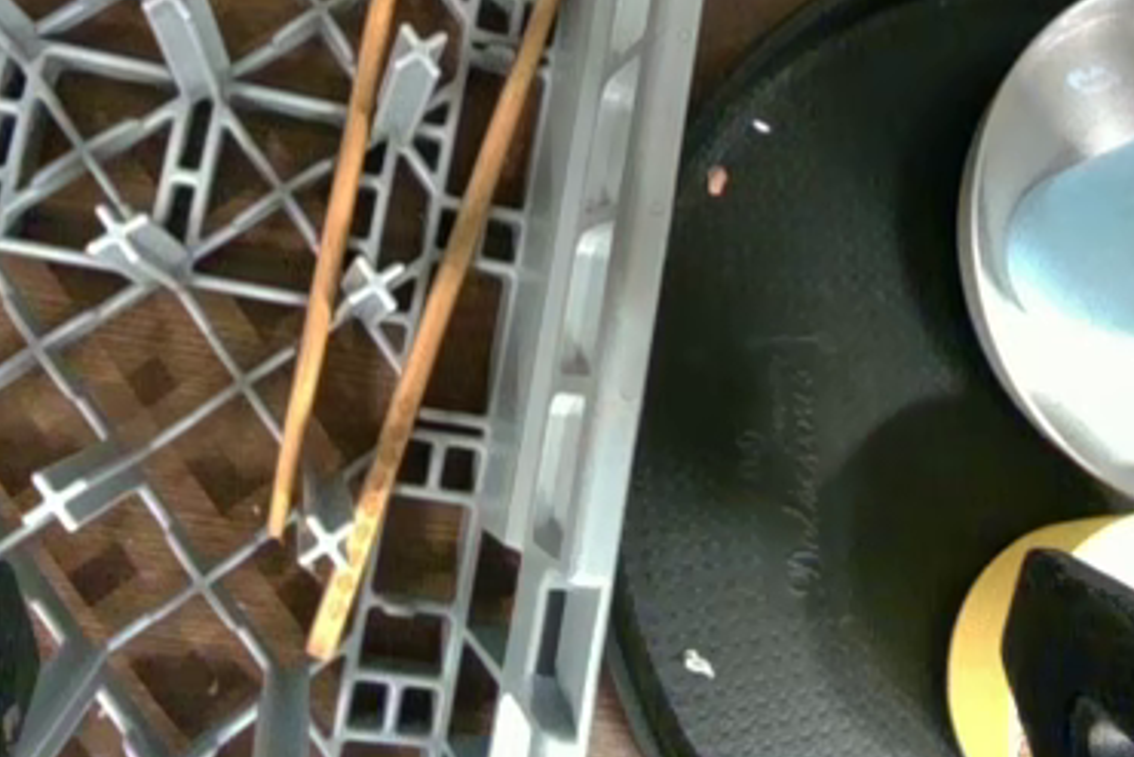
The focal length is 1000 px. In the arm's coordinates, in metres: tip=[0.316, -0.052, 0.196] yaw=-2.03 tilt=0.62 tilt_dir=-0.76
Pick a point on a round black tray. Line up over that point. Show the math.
Round black tray: at (847, 470)
Spot straight below the gripper: (385, 465)
Offset right in the image ~ 0.151 m
Offset up in the image ~ -0.005 m
Image right, in the arm's axes = (cos(yaw), sin(yaw)) = (cos(-2.03), sin(-2.03)) = (-0.443, -0.896)
Image up, in the arm's axes = (-sin(yaw), cos(yaw)) = (0.896, -0.443)
Move = offset right * image right + offset up * image up = 0.151 * (-0.443, -0.896) + (-0.005) * (0.896, -0.443) = (-0.071, -0.133) m
New position = tip + move = (0.316, -0.052) + (-0.071, -0.133) = (0.245, -0.185) m
Length of the move = sqrt((-0.071)**2 + (-0.133)**2) = 0.151 m
Already lined up (within 0.02 m)? 0.151 >= 0.02, so no
